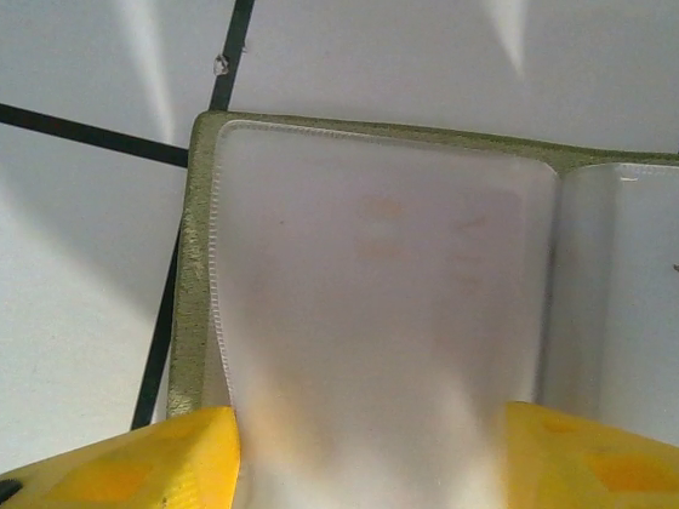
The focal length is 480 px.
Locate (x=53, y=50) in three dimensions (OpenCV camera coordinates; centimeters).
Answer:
(-6.1, -4.3, 10.2)

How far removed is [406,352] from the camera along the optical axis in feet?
0.324

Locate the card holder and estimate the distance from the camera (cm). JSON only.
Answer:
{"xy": [377, 262], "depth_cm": 9.9}

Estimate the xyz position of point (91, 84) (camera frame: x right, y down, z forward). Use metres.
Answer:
(-0.053, -0.036, 0.102)

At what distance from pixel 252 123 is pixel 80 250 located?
45 millimetres

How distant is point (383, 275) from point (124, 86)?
0.068 metres

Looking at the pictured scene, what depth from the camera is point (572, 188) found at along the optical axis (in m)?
0.099

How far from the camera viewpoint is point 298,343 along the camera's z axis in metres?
0.099

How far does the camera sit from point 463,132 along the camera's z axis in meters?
0.101

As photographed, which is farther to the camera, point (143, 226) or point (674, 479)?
point (143, 226)

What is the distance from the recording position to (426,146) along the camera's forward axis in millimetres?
100

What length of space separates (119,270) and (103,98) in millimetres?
37

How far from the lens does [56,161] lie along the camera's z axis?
102mm

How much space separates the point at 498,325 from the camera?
9.9cm

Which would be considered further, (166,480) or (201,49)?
(201,49)

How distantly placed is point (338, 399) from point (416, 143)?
0.182ft

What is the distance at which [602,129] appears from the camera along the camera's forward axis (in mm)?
100

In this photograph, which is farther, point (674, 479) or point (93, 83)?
point (93, 83)
